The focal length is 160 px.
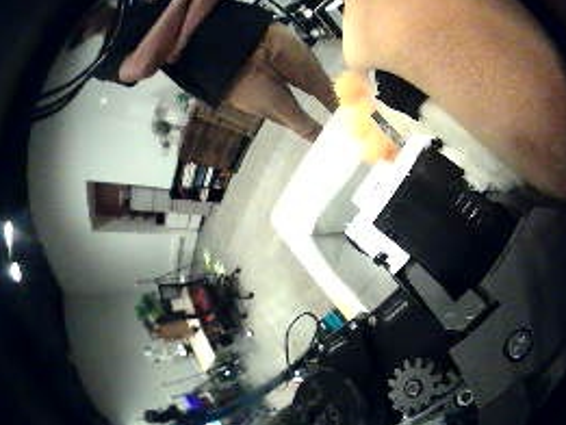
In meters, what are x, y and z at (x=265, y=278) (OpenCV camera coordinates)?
(-0.202, 0.725, 1.748)

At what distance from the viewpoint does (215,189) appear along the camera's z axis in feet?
8.546

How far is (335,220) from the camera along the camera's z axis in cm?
26.8

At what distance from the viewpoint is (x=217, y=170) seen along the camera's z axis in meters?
2.418

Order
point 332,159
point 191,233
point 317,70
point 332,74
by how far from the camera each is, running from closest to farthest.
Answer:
1. point 332,159
2. point 317,70
3. point 332,74
4. point 191,233

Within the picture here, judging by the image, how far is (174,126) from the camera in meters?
1.694

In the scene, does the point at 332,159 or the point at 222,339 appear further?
the point at 222,339

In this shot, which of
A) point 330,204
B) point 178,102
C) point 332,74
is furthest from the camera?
point 178,102

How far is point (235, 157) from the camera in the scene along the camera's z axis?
2.247 meters

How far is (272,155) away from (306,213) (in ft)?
5.084

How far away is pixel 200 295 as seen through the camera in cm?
184.1

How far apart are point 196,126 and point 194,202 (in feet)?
4.389

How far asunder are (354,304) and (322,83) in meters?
0.939

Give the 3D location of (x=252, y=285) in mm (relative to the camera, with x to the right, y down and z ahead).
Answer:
(-386, 883, 1921)

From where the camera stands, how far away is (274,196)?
173.6 centimetres

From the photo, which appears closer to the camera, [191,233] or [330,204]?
[330,204]

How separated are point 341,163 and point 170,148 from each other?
7.791 feet

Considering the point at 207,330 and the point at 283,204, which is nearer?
the point at 283,204

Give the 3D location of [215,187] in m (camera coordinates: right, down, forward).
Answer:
(-1.075, -0.392, 2.551)

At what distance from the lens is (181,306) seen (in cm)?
206.8

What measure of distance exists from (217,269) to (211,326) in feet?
3.184

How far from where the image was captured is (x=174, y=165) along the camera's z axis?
82.08 inches

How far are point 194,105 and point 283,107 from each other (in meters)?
1.660
